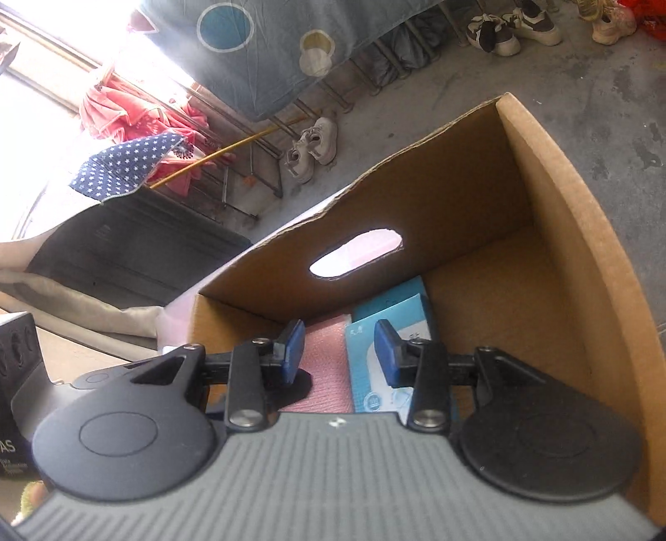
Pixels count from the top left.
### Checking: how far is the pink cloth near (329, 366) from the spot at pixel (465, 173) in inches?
About 6.9 inches.

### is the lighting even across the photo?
no, the upper left is washed out by bright light while the rest is much dimmer.

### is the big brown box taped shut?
no, it's open at the top.

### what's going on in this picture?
a two-fingered gripper is over an open brown cardboard box holding a pink textured item and a blue and white box, with shoes and hanging fabrics around it on a grey floor.

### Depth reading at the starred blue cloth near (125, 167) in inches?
About 27.8 inches.

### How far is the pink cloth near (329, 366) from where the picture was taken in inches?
About 9.4 inches.

